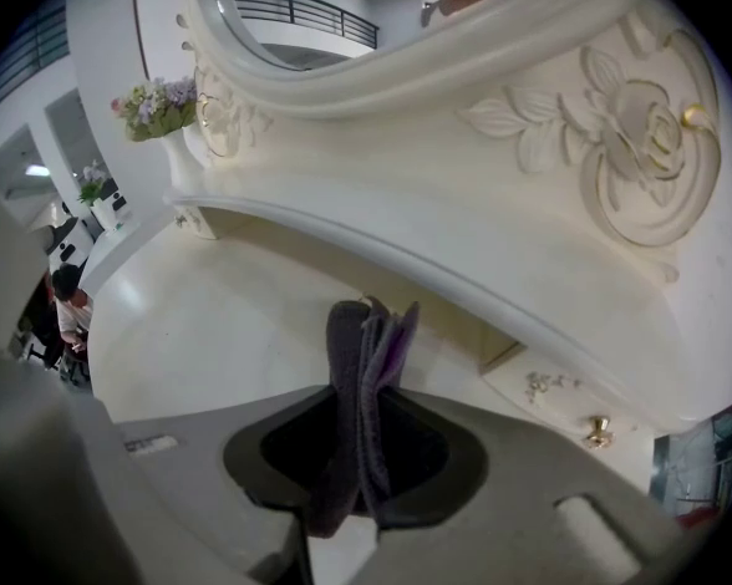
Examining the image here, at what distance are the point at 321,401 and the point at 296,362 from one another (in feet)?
0.225

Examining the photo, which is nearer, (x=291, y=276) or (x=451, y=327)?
(x=451, y=327)

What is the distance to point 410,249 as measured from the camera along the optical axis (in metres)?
0.079

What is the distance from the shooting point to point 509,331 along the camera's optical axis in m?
0.062

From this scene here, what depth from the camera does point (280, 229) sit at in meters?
0.256

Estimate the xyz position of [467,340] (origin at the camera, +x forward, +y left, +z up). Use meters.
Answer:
(0.146, -0.086, -0.040)

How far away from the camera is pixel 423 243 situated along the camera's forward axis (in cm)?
8.2

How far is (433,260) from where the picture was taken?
0.244 ft

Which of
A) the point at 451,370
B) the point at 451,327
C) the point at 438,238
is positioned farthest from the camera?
the point at 451,327

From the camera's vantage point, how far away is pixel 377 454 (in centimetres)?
8.0

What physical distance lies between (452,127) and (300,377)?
0.227 m

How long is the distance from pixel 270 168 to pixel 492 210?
0.959 ft

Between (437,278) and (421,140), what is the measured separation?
136 millimetres

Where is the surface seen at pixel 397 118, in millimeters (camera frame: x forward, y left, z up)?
(123, -28, 146)

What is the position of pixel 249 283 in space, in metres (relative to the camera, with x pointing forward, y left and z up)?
(0.193, 0.133, 0.011)

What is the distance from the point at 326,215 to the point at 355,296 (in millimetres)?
94

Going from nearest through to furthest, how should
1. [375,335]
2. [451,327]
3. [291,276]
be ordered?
1. [375,335]
2. [451,327]
3. [291,276]

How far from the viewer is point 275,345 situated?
14.9 cm

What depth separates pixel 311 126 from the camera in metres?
0.160

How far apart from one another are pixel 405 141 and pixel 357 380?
18.8cm

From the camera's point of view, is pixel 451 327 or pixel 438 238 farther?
pixel 451 327

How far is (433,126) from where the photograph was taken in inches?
4.56

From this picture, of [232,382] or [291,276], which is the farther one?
[291,276]
